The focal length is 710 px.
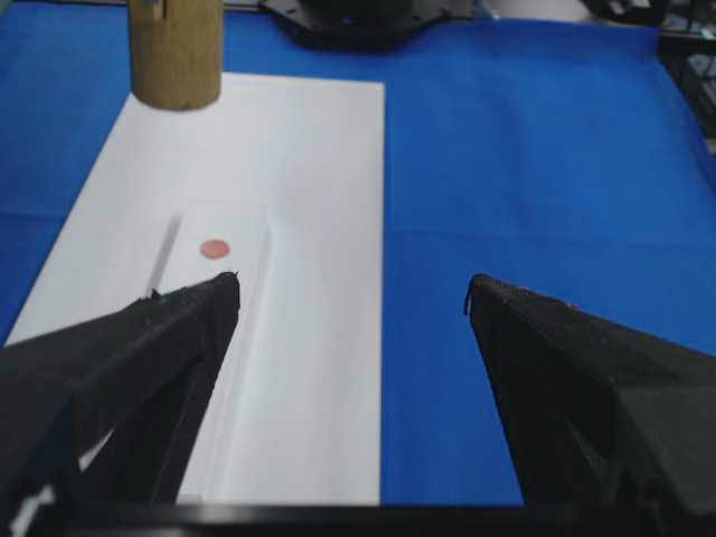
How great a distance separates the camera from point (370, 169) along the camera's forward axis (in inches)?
22.38

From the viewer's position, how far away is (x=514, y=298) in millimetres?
139

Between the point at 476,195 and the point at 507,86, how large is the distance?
17.2 centimetres

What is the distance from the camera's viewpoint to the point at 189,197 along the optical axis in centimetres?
53.1

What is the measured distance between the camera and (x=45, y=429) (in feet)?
0.29

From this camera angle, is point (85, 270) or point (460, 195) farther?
point (460, 195)

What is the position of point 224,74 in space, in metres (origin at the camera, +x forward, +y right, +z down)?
(0.657, -0.112, -0.176)

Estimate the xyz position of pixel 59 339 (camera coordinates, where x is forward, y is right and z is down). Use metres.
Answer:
(0.112, -0.045, 0.012)

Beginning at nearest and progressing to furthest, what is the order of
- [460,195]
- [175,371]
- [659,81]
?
[175,371] < [460,195] < [659,81]

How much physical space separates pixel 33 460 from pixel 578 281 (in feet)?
1.48

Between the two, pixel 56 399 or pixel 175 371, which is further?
pixel 175 371

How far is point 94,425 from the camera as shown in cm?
9.5

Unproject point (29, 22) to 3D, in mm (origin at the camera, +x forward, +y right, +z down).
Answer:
(709, -316, -243)

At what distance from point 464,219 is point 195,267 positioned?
20.5cm

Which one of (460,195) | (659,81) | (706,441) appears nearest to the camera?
(706,441)

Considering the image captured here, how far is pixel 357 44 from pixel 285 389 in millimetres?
414

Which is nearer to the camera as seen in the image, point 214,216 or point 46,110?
point 214,216

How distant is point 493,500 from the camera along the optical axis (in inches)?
14.70

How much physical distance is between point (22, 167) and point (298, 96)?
0.778 ft

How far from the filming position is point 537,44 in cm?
73.4

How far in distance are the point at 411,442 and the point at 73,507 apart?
32.1cm

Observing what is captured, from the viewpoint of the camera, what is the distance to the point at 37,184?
53.6cm

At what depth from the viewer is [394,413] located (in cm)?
40.9
